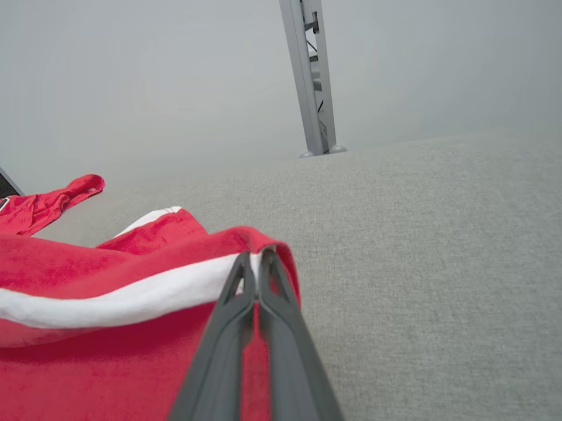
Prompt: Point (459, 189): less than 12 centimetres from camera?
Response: Nope

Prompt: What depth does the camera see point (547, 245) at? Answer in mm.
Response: Estimated at 200 millimetres.

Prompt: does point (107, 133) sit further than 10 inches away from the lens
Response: Yep

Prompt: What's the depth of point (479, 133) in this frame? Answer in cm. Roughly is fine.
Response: That's 35 centimetres.

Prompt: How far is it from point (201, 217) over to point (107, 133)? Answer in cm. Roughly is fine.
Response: Around 57 centimetres.

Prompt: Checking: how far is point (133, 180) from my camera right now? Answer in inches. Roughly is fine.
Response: It's roughly 31 inches from the lens.

